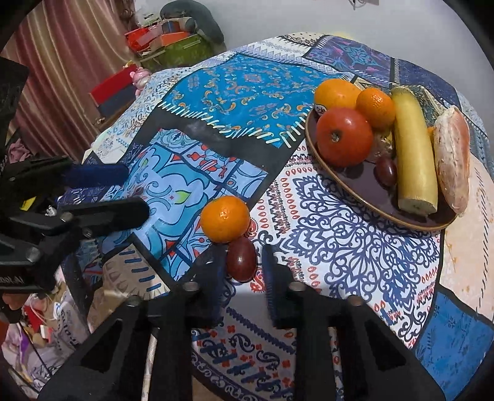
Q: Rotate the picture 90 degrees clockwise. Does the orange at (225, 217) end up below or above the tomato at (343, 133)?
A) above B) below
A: A
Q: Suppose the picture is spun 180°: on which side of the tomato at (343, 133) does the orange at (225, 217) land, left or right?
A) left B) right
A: B
